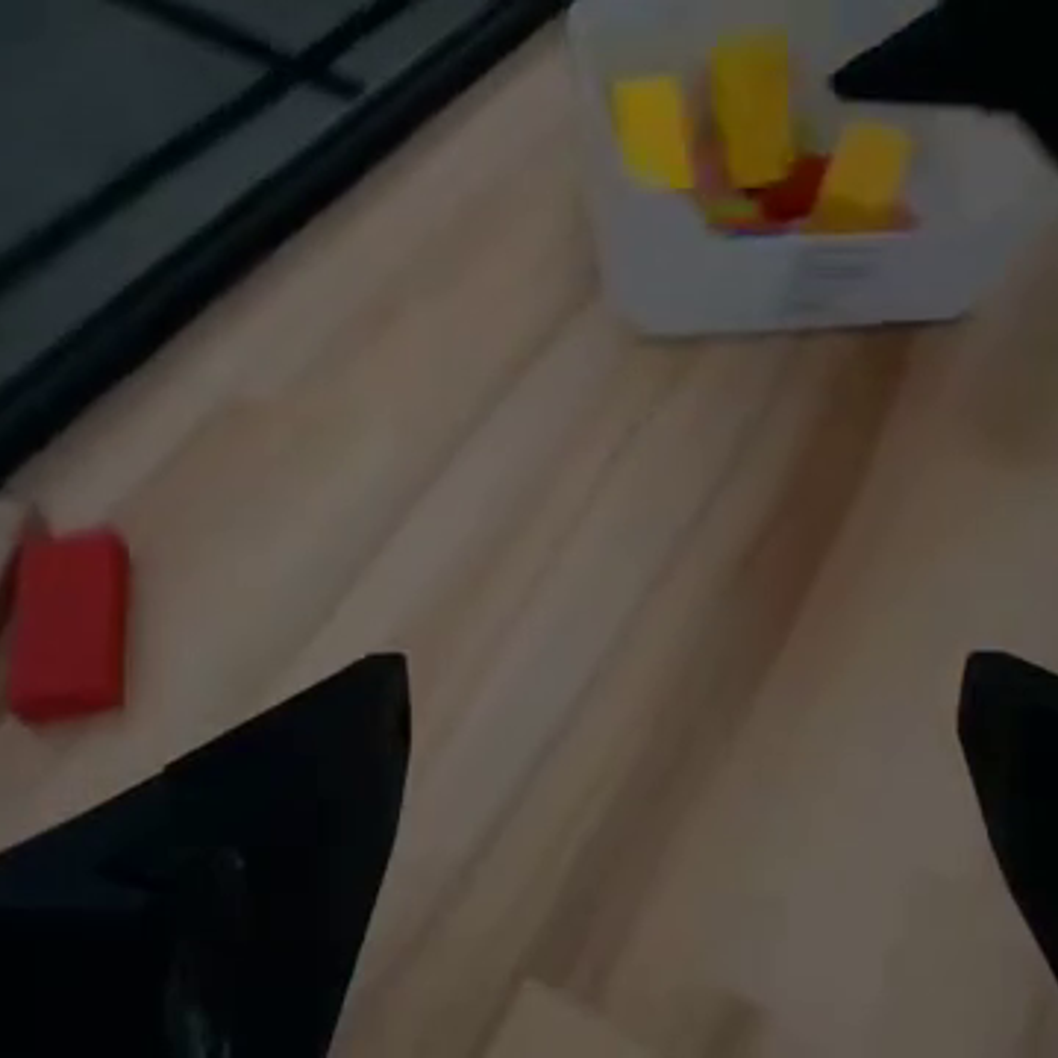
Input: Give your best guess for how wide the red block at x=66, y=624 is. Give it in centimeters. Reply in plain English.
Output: The red block at x=66, y=624 has a width of 3.5 cm.
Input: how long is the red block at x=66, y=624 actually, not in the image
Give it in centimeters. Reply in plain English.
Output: Based on the photo, the length of the red block at x=66, y=624 is estimated at 6.3 cm.
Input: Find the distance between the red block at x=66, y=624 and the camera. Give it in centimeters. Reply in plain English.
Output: In camera coordinates, the red block at x=66, y=624 has a depth of 30.3 cm.
